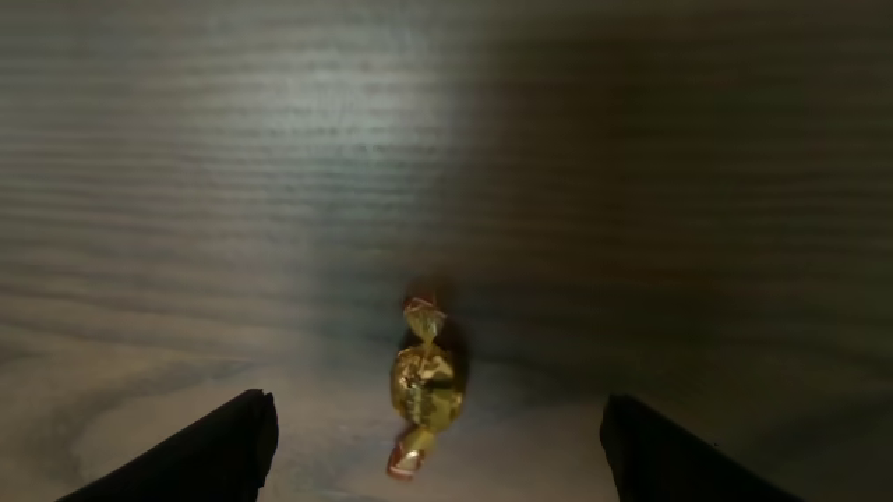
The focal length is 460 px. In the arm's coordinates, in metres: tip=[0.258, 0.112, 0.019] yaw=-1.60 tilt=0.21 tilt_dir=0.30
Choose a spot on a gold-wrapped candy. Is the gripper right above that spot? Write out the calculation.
Gold-wrapped candy: pixel (426, 389)
Going straight down, the gripper lands at: (455, 325)
Offset right in the picture ≈ -0.008 m
Offset up in the picture ≈ -0.014 m
Picture right, in the arm's axes = (cos(yaw), sin(yaw)) = (cos(-1.60), sin(-1.60)) = (-0.029, -1.000)
Picture up, in the arm's axes = (-sin(yaw), cos(yaw)) = (1.000, -0.029)
Move = offset right * picture right + offset up * picture up = -0.008 * (-0.029, -1.000) + (-0.014) * (1.000, -0.029) = (-0.014, 0.008) m
Goal = tip + move = (0.258, 0.112) + (-0.014, 0.008) = (0.244, 0.120) m
Distance to move = sqrt((-0.014)^2 + 0.008^2) = 0.016 m
Lined up (within 0.02 m)? 0.016 < 0.02, so yes
